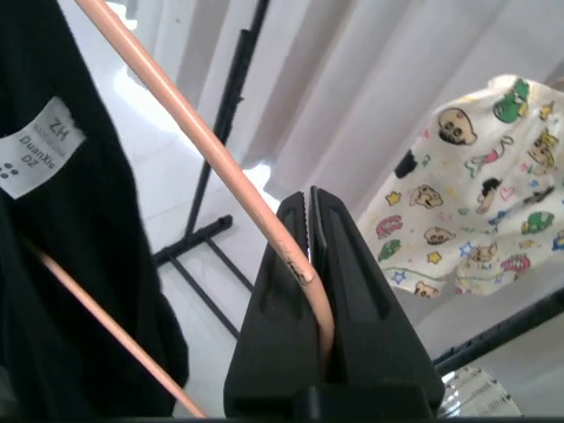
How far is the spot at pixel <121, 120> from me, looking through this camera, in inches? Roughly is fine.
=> 59 inches
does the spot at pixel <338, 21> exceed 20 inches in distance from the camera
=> Yes
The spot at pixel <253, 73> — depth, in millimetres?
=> 1299 millimetres
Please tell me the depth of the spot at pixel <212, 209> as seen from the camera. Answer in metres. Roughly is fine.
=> 1.38 metres
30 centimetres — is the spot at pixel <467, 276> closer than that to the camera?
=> No
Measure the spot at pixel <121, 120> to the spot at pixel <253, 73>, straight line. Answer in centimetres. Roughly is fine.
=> 58 centimetres
